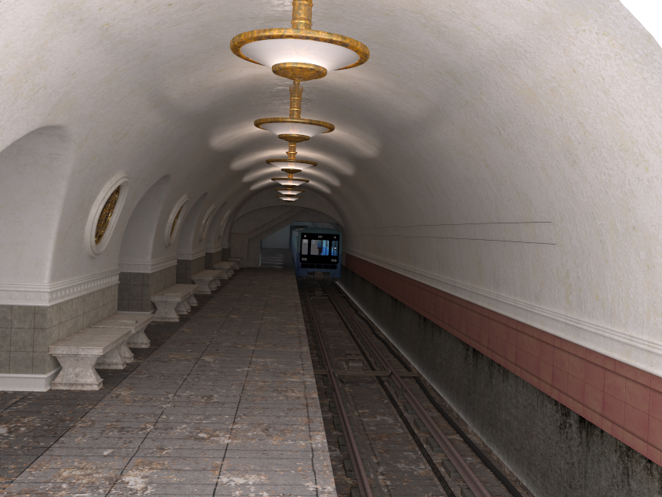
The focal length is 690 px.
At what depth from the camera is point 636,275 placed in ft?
18.3

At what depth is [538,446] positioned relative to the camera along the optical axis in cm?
801

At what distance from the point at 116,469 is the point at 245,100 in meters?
6.35

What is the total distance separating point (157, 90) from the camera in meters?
7.93

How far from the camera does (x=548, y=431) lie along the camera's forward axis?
25.4 feet

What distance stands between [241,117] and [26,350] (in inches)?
217

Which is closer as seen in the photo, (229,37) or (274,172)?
(229,37)

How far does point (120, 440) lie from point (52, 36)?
3517 millimetres

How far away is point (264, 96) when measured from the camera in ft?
34.3

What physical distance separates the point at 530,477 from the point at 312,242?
2621cm

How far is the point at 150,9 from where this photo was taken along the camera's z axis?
18.5 feet

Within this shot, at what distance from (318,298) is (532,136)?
1013 inches

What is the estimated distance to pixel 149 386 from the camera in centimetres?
849

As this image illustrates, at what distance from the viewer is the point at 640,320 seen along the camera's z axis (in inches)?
219

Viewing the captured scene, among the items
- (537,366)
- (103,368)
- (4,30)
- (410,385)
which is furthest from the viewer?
(410,385)

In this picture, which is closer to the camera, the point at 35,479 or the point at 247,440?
the point at 35,479

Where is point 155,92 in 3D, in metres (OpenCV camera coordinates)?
(-2.00, -1.77, 7.96)

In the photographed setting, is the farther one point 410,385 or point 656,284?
point 410,385

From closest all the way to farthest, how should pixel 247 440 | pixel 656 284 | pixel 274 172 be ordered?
pixel 656 284, pixel 247 440, pixel 274 172

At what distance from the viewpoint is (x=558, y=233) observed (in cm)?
705

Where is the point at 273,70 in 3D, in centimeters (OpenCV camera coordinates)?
(-41, -128, 498)

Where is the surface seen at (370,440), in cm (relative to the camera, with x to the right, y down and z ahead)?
(59, 288, 1045)

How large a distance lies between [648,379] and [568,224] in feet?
5.93
